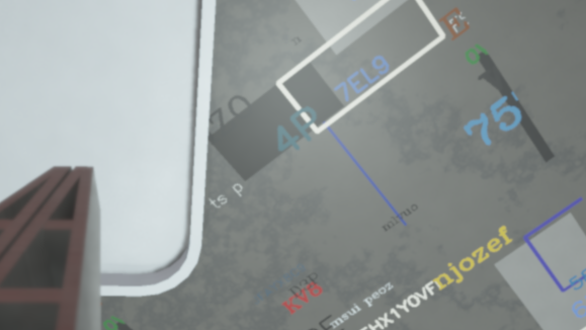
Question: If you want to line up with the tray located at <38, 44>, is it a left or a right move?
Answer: The answer is left.

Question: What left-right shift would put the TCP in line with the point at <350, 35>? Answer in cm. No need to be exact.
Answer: About 7 cm right, I think.

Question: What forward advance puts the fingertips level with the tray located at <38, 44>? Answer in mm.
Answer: Roughly 146 mm ahead of the tips.

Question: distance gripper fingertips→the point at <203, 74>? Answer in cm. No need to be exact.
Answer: approx 15 cm

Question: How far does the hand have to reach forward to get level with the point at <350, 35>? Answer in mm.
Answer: Roughly 162 mm ahead of the tips.

